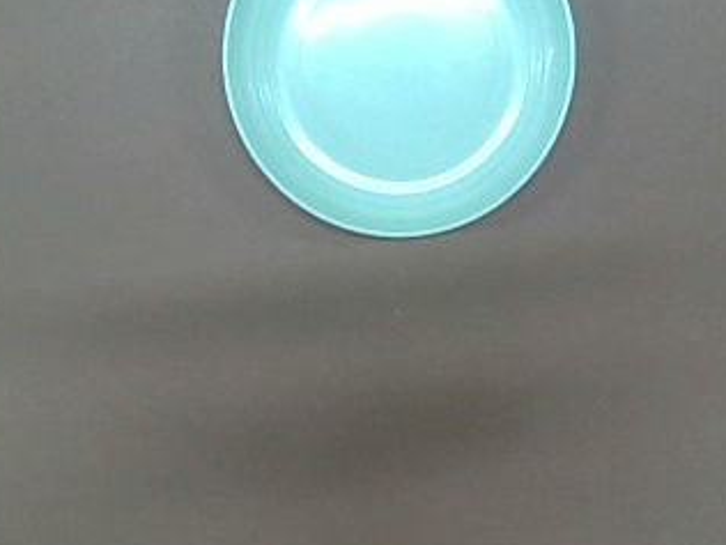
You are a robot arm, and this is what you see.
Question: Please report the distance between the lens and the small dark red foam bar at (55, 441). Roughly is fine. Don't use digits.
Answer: No small dark red foam bar in view

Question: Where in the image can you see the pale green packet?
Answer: Not visible

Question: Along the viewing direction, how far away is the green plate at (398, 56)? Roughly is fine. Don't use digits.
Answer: Fifty-two centimetres

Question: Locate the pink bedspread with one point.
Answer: Not visible

